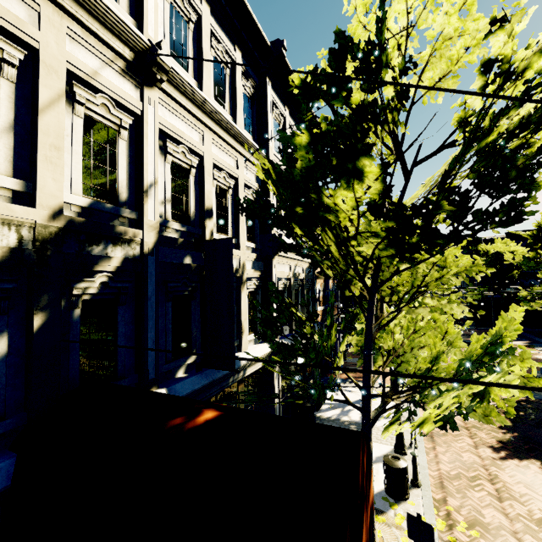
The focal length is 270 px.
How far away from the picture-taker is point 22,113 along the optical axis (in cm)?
365

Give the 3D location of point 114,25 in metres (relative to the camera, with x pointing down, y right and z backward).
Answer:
(-4.15, -2.64, -4.58)

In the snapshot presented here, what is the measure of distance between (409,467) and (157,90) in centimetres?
1206

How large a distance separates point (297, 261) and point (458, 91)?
9570 mm

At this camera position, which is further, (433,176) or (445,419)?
(433,176)

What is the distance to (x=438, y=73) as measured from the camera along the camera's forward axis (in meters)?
4.85

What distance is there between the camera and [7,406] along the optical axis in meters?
3.36

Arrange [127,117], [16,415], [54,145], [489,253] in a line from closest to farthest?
[16,415]
[54,145]
[127,117]
[489,253]

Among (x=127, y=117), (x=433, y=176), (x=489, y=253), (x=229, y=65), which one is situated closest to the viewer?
(x=127, y=117)

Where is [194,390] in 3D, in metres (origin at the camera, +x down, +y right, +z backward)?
(2.53, -1.62, -5.73)

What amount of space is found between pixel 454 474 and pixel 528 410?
7091 millimetres

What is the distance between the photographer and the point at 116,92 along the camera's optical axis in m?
4.71

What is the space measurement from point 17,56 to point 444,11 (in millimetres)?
6403

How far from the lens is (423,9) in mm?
4629

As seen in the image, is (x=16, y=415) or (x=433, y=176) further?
(x=433, y=176)

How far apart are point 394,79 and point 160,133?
4841 millimetres

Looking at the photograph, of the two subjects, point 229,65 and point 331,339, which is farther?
point 229,65

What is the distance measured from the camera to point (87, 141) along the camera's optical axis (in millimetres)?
4414

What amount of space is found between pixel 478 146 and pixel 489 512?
8664 mm

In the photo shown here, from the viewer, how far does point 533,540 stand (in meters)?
6.01

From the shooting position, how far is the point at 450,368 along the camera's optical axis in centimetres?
464

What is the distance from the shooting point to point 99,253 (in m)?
4.36

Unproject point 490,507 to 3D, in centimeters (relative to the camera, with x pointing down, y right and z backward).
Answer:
(605, 561, -692)
